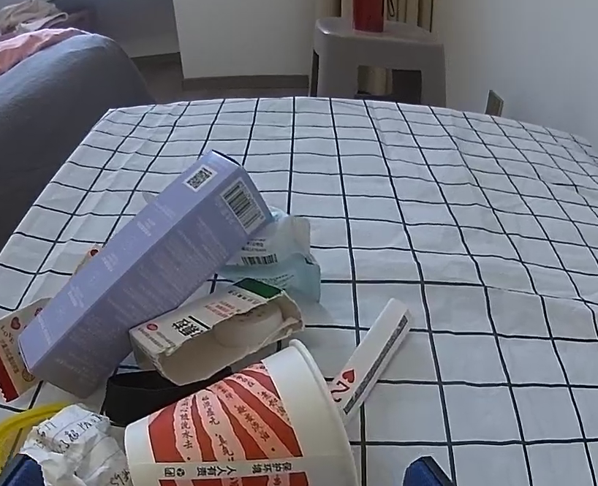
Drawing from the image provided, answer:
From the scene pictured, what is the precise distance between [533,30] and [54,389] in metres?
1.156

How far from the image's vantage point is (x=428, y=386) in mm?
236

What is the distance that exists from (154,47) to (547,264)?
2.412 meters

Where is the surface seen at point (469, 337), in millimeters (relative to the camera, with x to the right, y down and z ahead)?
(110, 55, 267)

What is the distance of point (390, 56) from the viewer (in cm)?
92.1

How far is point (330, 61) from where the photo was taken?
3.057 feet

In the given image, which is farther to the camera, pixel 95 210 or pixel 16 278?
pixel 95 210

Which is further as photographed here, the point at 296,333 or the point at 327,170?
the point at 327,170

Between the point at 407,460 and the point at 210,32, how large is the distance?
198.0cm

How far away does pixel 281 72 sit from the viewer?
6.375ft

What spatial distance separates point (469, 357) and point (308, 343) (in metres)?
0.100

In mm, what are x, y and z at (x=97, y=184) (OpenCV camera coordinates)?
(-189, -62, 399)

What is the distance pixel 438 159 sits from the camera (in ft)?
1.518

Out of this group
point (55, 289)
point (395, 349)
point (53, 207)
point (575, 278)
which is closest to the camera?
point (395, 349)

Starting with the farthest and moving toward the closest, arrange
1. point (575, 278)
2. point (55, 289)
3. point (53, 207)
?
1. point (53, 207)
2. point (575, 278)
3. point (55, 289)

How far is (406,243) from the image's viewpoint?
1.097 ft

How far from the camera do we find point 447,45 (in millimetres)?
1480

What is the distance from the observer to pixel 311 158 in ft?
1.456

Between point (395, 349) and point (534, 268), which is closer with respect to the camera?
point (395, 349)

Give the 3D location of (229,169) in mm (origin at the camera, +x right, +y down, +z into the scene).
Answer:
(-34, -37, 221)

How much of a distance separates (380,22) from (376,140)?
63.6 cm

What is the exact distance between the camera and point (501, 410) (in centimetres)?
22.4

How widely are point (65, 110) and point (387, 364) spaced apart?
2.790ft
